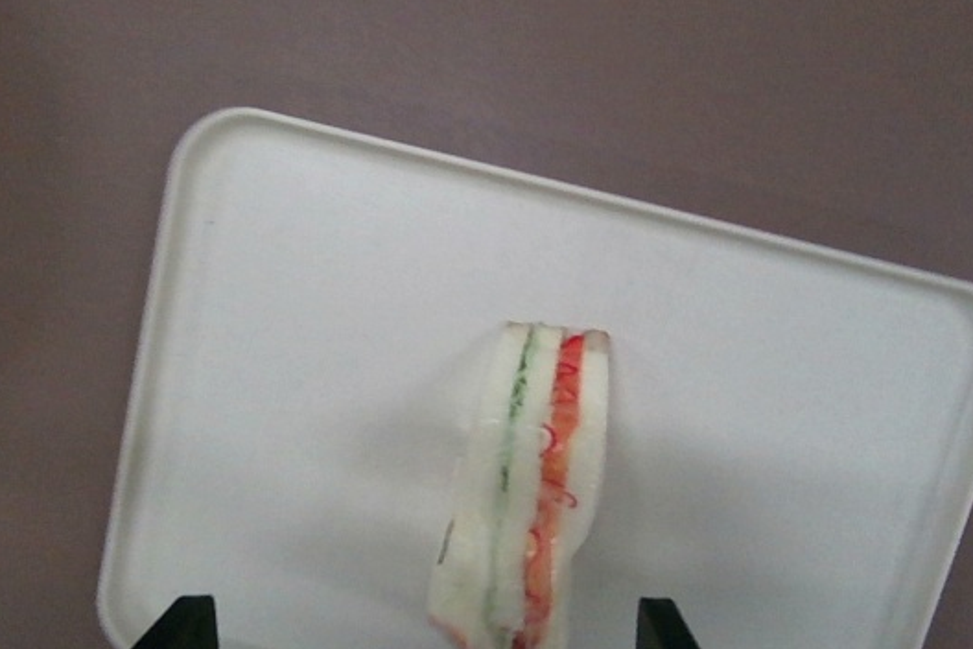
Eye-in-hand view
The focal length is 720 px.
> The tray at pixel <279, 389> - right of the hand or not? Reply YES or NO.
NO
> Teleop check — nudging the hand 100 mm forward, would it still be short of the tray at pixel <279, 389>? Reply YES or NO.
YES
